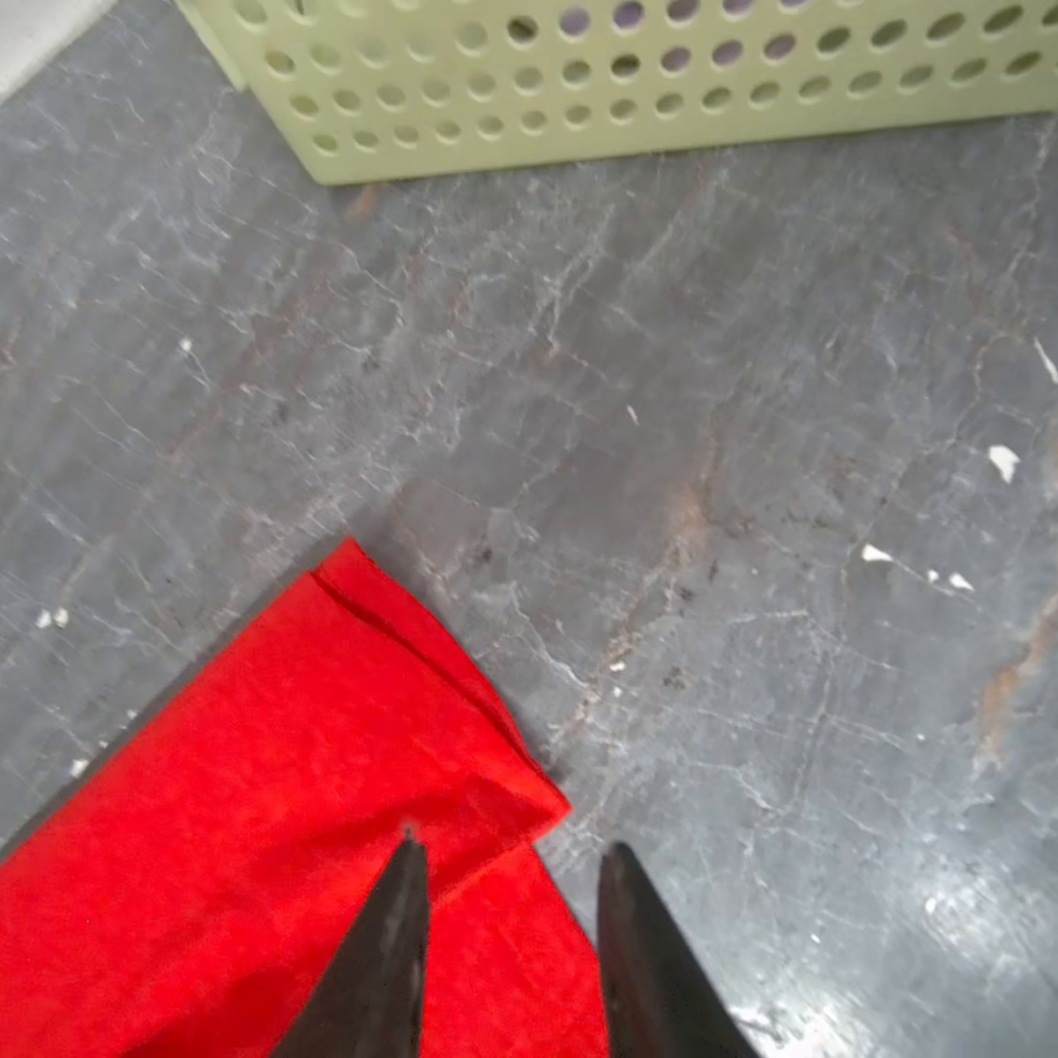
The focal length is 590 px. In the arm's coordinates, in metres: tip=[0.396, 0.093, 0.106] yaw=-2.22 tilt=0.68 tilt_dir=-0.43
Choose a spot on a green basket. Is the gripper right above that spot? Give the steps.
Green basket: pixel (618, 93)
Going straight down, the gripper lands at: (562, 762)
Gap right in the picture ~ 0.026 m
Gap up in the picture ~ 0.196 m
Picture right, in the arm's axes = (cos(yaw), sin(yaw)) = (cos(-2.22), sin(-2.22)) = (-0.605, -0.797)
Picture up, in the arm's axes = (-sin(yaw), cos(yaw)) = (0.797, -0.605)
Move = gap right * picture right + gap up * picture up = 0.026 * (-0.605, -0.797) + 0.196 * (0.797, -0.605) = (0.140, -0.139) m
New position = tip + move = (0.396, 0.093) + (0.140, -0.139) = (0.536, -0.046) m
Distance to move = sqrt(0.140**2 + (-0.139)**2) = 0.197 m
Lined up (within 0.02 m)? 0.197 >= 0.02, so no
